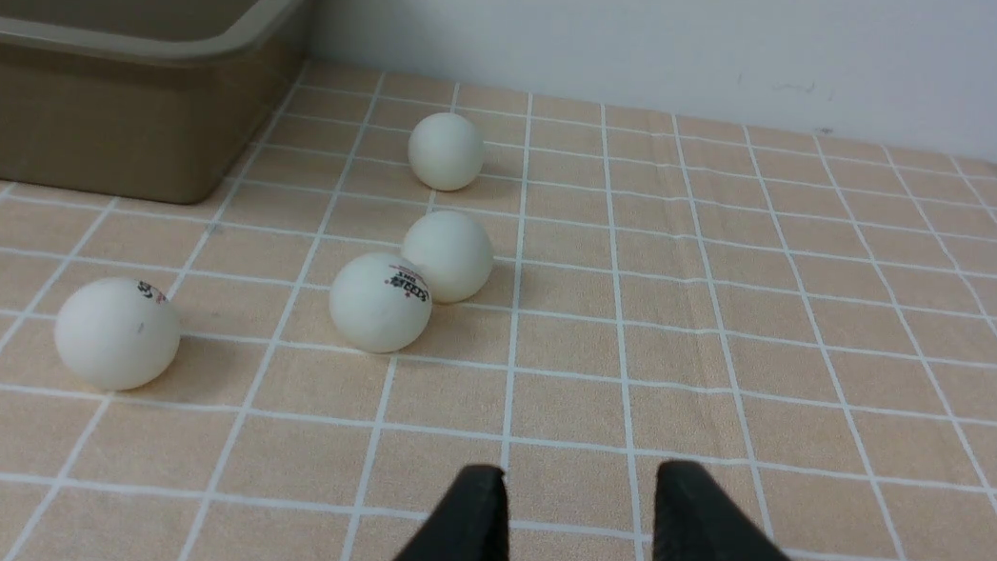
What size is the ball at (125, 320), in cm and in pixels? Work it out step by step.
Physical size ≈ 3.9 cm
Edges: (86, 380), (149, 285)
Size in pixels = √((149 − 86)² + (380 − 285)²) = 114 px
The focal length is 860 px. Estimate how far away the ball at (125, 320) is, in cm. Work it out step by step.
Distance = focal length × physical size ÷ size in pixels = 860 × 3.9 ÷ 114 = 29.4 cm
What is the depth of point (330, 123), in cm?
50.3
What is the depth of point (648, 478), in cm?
32.2
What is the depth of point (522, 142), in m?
0.521
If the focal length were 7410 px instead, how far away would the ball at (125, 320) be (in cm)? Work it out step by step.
Distance = focal length × physical size ÷ size in pixels = 7410 × 3.9 ÷ 114 = 253.5 cm
